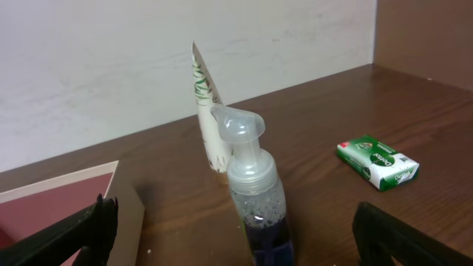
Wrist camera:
| lateral correction for the green packet | right |
